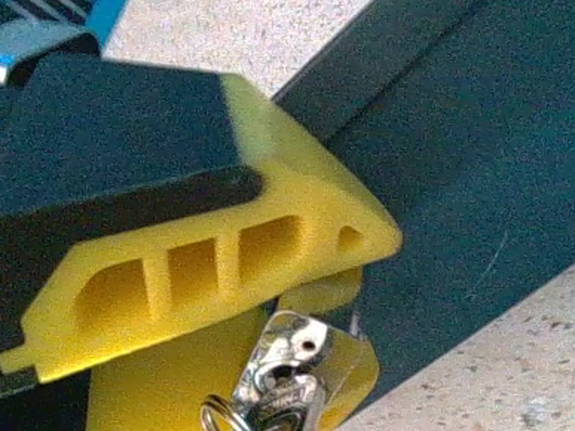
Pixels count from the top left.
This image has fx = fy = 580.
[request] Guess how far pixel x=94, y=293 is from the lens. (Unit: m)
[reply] approximately 0.073 metres
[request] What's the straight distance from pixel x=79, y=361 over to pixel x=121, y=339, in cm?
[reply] approximately 0.6 centimetres
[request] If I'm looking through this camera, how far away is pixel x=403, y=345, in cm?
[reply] approximately 14.2 centimetres
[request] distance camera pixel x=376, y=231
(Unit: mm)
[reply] approximately 92 millimetres
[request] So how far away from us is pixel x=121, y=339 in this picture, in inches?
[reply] approximately 2.9 inches
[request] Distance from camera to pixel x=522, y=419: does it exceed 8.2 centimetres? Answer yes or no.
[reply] yes
